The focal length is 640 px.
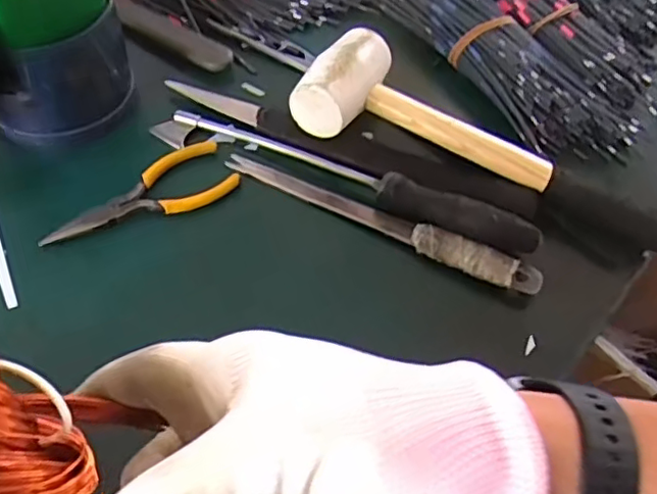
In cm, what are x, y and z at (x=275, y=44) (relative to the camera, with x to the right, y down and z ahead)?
(-4.1, -15.8, 49.6)

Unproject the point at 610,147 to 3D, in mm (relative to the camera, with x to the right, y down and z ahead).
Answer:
(199, -70, 447)

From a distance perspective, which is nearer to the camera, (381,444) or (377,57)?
(381,444)

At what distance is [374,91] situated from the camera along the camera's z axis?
426mm

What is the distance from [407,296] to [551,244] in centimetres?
9.7

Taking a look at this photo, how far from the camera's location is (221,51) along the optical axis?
18.56 inches

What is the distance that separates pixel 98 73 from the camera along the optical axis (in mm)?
415

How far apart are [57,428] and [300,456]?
65 millimetres

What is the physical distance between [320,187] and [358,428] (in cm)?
26.8

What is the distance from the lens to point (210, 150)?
42.4cm

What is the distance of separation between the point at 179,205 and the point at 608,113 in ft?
0.983

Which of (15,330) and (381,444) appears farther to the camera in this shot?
(15,330)

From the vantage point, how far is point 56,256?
1.231 ft

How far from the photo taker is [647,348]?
108.3 cm

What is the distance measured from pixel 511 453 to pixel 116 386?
14.2 centimetres

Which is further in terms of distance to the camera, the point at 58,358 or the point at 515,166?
the point at 515,166

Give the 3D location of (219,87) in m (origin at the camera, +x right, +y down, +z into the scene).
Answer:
(-0.081, -0.119, 0.474)

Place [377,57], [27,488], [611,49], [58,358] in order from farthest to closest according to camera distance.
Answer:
1. [611,49]
2. [377,57]
3. [58,358]
4. [27,488]

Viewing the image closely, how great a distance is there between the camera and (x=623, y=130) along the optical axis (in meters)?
0.433

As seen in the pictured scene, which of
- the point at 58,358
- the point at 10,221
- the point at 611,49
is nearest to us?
the point at 58,358

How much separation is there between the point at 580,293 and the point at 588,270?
0.017m

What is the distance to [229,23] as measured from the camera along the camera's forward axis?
50.1 centimetres

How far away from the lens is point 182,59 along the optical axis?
472 mm
